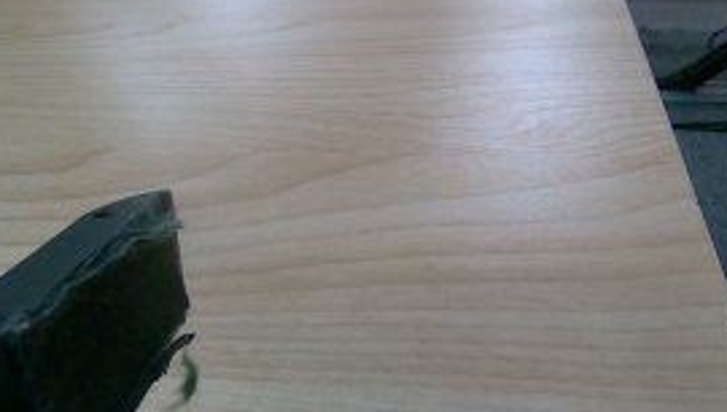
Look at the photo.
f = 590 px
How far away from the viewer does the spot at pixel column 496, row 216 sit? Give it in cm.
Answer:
17.2
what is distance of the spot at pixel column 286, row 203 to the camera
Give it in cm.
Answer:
18.8
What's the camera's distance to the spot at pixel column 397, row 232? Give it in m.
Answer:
0.173
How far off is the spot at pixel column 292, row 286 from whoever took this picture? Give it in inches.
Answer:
6.4
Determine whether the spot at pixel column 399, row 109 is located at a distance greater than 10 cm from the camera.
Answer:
yes
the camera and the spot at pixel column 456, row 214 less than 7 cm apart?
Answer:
no
